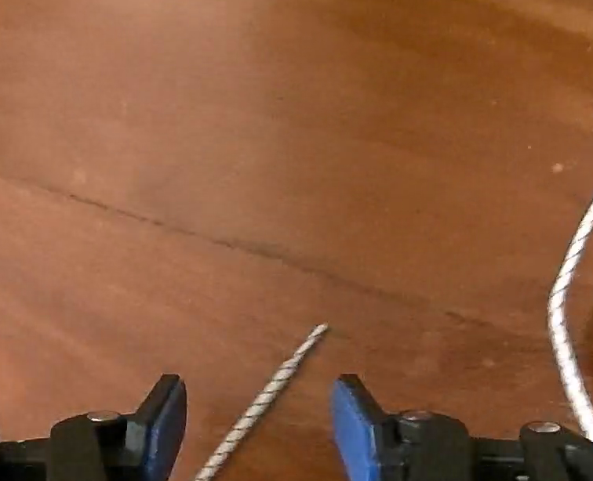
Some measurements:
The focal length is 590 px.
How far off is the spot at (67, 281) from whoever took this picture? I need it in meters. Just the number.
0.191
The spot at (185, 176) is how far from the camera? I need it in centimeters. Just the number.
20.3
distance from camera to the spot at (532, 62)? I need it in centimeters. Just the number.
21.6
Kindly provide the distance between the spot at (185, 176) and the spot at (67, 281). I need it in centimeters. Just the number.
5.5
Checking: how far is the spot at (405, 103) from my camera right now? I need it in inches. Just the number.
8.3
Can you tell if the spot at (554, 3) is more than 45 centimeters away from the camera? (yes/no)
No.
